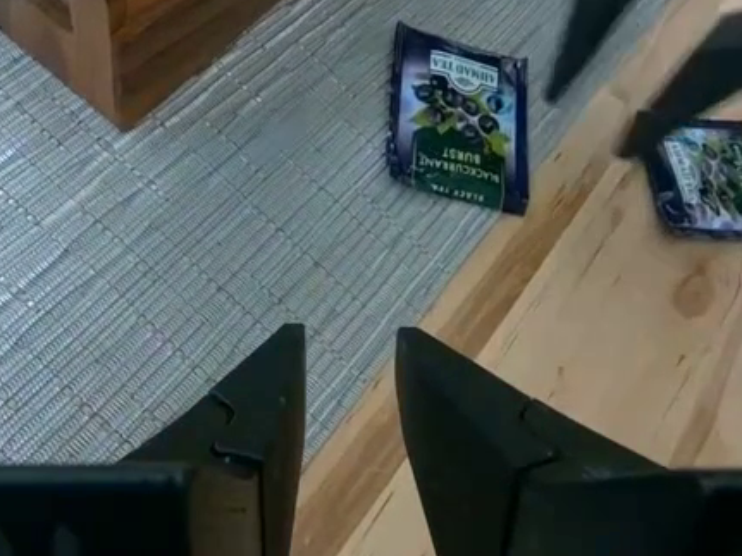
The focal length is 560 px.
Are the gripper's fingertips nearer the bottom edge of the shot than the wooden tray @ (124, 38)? yes
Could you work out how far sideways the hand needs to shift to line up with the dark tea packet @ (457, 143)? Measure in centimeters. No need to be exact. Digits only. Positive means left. -5
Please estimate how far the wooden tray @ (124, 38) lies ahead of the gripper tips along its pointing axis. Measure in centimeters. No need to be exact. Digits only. 7
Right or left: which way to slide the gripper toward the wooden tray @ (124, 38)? left
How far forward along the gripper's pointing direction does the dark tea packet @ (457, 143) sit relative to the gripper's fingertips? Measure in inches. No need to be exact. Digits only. 5
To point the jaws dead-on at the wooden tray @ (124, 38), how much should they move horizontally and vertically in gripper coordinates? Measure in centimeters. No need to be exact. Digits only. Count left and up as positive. [6, 6]
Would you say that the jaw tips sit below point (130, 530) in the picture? no
